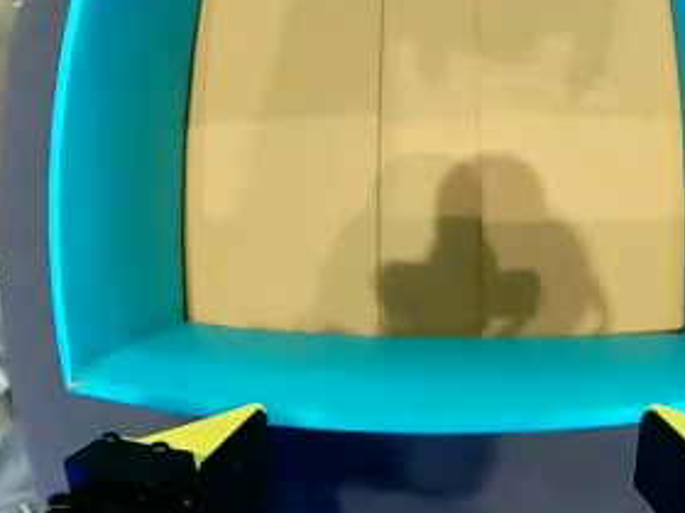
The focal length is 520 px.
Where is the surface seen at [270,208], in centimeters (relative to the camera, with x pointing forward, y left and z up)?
(35.6, 5.0, 3.2)

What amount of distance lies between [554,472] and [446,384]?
0.16 metres

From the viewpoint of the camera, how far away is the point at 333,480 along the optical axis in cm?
36.6

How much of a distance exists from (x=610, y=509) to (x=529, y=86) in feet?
1.05

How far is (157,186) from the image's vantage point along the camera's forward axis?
338 mm

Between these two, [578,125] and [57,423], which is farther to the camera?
[57,423]

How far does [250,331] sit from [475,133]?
204mm

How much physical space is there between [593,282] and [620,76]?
0.470ft

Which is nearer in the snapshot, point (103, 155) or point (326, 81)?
point (103, 155)

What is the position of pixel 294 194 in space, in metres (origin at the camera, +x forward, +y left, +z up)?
(0.351, 0.033, 0.042)

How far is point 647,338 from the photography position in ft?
0.96

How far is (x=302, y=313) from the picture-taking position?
0.36 meters

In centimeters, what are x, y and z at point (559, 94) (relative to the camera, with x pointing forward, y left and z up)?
(30.9, -14.1, 10.8)

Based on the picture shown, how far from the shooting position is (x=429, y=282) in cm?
33.6

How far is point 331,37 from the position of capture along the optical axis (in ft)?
1.11

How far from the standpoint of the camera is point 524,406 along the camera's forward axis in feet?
0.68

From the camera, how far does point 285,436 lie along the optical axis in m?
0.37

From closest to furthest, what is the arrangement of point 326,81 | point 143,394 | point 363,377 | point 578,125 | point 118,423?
point 143,394, point 363,377, point 578,125, point 326,81, point 118,423

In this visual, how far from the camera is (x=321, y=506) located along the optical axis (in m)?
0.37

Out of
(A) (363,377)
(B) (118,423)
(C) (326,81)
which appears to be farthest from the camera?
(B) (118,423)

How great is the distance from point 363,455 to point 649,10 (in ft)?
1.26

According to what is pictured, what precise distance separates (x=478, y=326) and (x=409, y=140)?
0.13 metres

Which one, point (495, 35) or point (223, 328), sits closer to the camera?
point (495, 35)
